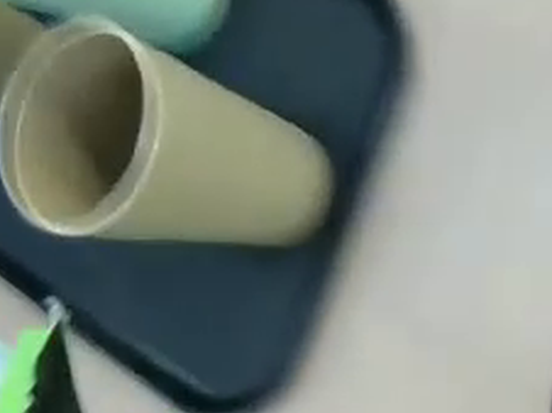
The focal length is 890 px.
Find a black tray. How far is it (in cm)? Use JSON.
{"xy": [211, 321], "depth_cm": 49.3}
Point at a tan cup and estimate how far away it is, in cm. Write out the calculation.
Position in the image: (86, 157)
Edges: (118, 239), (204, 80)
Apparent size = √((204 − 118)² + (239 − 80)²) = 181 px
True size ≈ 7.6 cm
Distance = focal length × true size / apparent size = 890 × 7.6 / 181 = 37.4 cm
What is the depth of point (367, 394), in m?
0.44
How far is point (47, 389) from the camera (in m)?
0.12
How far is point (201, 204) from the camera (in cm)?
38.3
